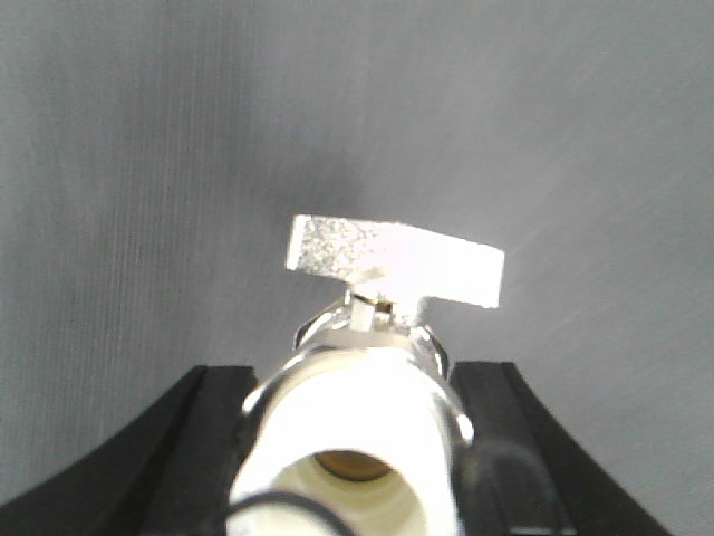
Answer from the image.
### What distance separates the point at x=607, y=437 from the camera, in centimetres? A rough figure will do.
23

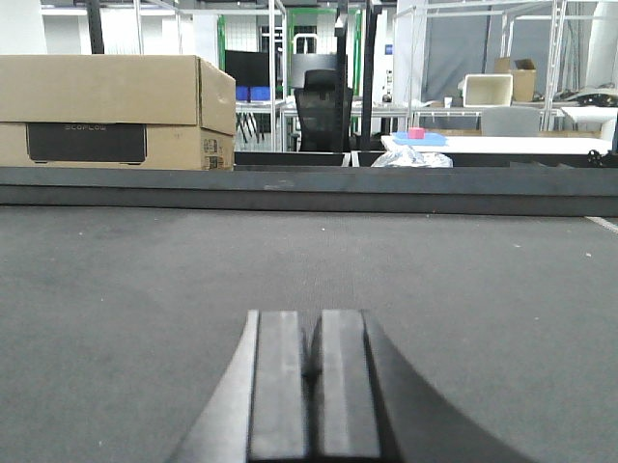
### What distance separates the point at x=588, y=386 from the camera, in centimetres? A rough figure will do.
40

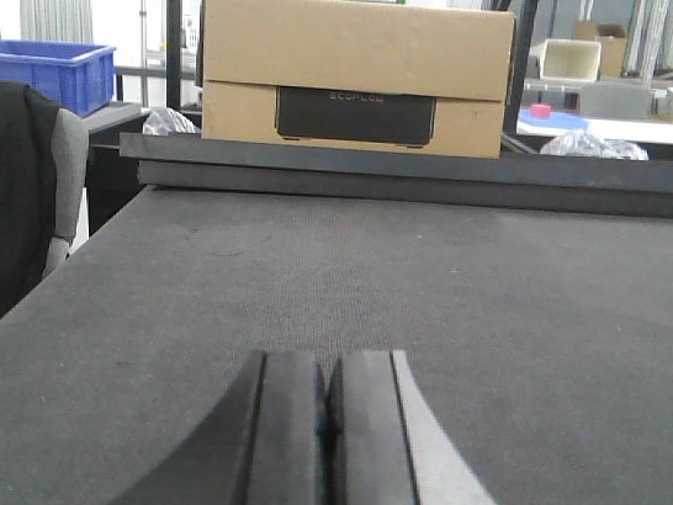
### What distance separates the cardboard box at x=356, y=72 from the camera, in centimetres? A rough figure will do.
90

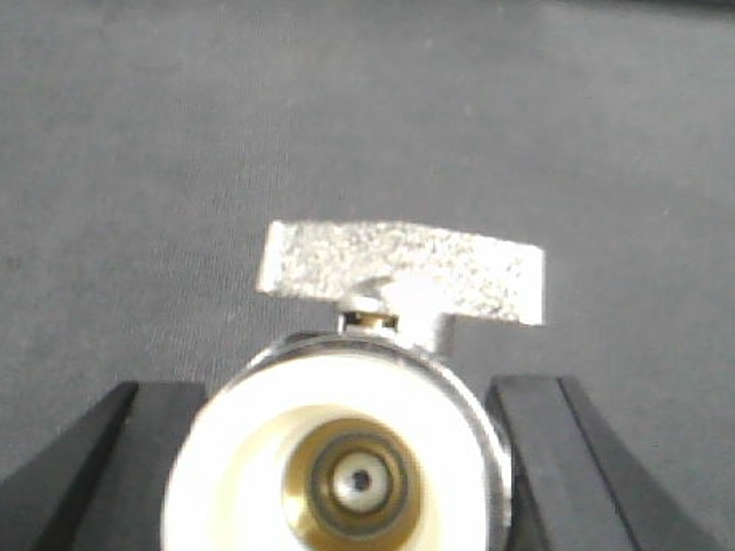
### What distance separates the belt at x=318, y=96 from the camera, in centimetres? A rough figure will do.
63

